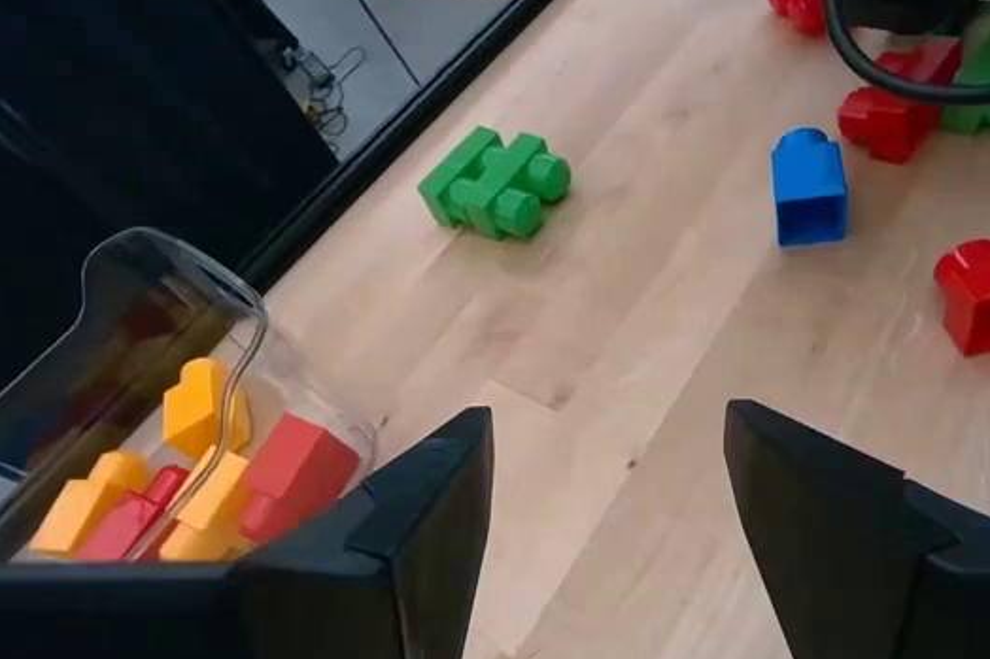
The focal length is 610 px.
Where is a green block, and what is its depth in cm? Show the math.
Position in the image: (492, 185)
Edge pixels: (460, 225), (541, 140)
Size in pixels = √((541 − 460)² + (225 − 140)²) = 117 px
Physical size ≈ 7.4 cm
Distance = focal length × physical size / size in pixels = 610 × 7.4 / 117 = 38.6 cm
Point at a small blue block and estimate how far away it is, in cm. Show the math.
Position in the image: (807, 157)
Edge pixels: (805, 128), (814, 243)
Size in pixels = √((814 − 805)² + (243 − 128)²) = 115 px
Physical size ≈ 5.9 cm
Distance = focal length × physical size / size in pixels = 610 × 5.9 / 115 = 31.3 cm
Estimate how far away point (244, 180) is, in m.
1.463
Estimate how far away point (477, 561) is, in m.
0.096
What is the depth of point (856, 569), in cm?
6.6
